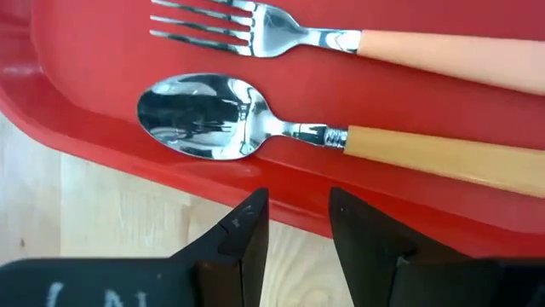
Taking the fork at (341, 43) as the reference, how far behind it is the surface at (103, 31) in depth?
3.5 centimetres
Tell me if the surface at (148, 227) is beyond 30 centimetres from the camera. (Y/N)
N
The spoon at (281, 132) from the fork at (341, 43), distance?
5.0 centimetres
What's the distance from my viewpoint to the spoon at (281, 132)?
14.0 centimetres
